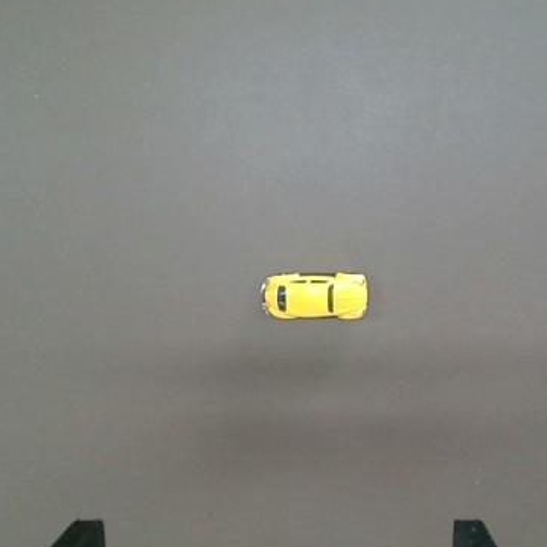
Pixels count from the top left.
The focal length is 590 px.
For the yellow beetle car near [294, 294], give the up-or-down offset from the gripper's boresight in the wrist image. 3.7 cm up
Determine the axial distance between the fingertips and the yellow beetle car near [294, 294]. About 44.3 cm
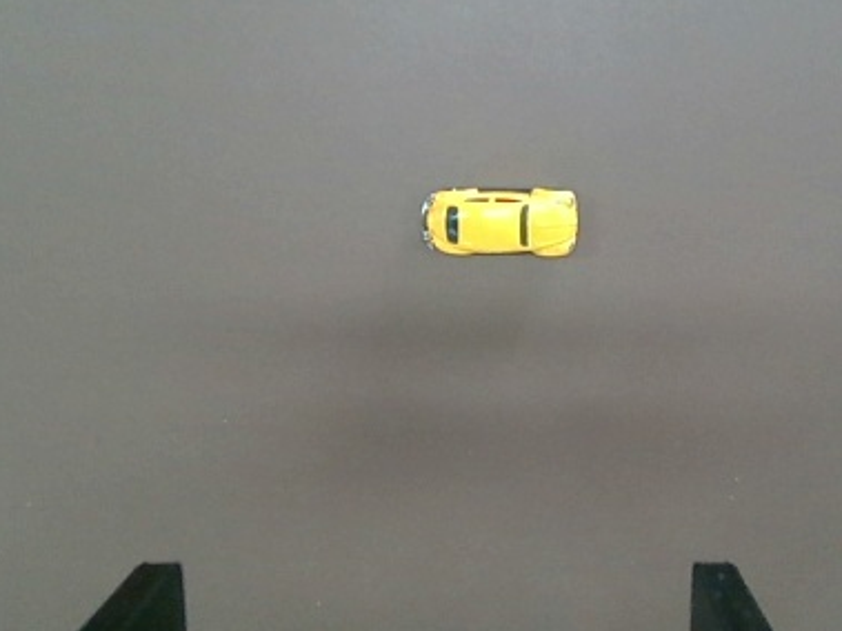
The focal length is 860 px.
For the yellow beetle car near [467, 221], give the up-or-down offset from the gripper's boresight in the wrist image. 4.7 cm up
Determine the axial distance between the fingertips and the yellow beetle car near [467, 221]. About 43.9 cm
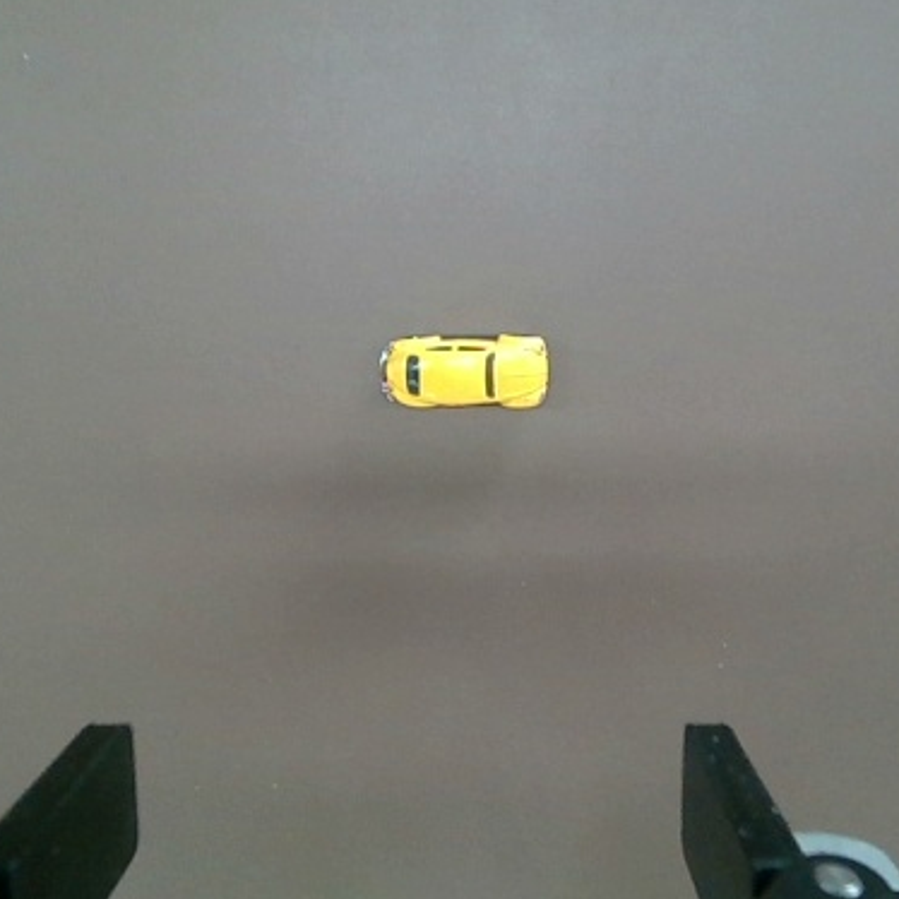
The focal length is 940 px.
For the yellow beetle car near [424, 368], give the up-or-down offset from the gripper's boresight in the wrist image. 3.7 cm up
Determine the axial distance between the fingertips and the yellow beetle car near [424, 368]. About 44.2 cm
